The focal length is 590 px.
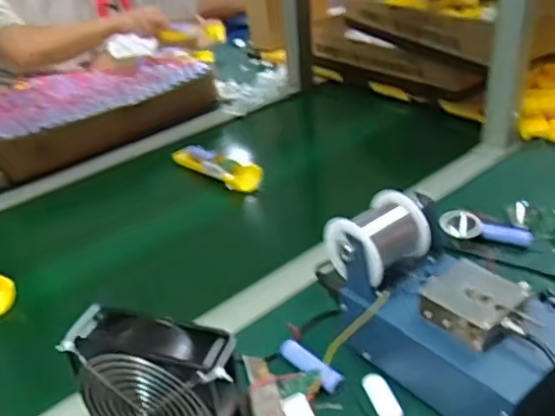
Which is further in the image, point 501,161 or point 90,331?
point 501,161

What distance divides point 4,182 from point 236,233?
37.2 cm

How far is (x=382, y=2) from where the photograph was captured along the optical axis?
109.0cm

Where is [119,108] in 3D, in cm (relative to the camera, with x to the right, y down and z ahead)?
(-25.3, -15.9, 96.2)

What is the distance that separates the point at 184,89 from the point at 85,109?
177 millimetres

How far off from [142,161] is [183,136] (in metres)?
0.085

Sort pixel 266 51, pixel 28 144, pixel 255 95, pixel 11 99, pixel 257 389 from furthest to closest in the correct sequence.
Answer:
1. pixel 266 51
2. pixel 255 95
3. pixel 11 99
4. pixel 28 144
5. pixel 257 389

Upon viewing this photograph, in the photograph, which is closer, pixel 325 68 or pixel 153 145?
pixel 153 145

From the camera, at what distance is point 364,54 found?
1.108 m

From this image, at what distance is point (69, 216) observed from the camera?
2.913 ft

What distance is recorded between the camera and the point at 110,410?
0.465 m

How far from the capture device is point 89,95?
1.000 m

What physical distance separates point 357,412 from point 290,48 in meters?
0.786

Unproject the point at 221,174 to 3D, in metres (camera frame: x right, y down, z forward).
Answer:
(-0.082, -0.048, 0.872)

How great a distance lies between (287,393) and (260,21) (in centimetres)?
96.6

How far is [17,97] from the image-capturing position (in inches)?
39.64

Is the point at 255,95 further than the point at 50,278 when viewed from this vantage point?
Yes

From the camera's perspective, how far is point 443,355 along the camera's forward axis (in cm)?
46.6

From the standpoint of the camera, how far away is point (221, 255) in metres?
0.860

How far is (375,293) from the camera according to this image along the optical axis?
20.65 inches

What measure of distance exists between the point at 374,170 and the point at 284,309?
0.569m

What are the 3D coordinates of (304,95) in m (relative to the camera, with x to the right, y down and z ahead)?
(0.054, -0.227, 1.194)

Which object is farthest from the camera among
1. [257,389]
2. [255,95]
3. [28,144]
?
[255,95]
